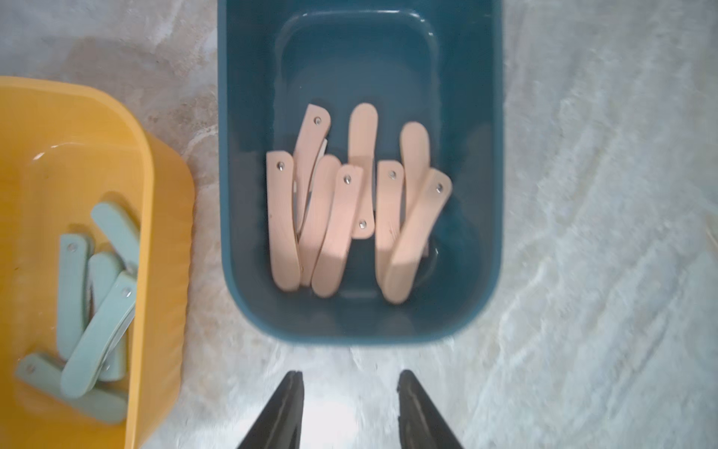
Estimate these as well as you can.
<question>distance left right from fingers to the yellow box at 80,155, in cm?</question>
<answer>22.7 left</answer>
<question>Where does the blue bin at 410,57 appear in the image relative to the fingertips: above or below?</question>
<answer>above</answer>
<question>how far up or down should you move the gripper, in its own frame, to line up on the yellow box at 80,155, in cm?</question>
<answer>5.1 up</answer>
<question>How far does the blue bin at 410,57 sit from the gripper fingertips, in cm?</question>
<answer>22.7</answer>
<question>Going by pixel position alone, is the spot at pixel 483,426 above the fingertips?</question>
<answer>no</answer>
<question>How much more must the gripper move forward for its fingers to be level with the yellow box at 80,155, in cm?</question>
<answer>15.3</answer>
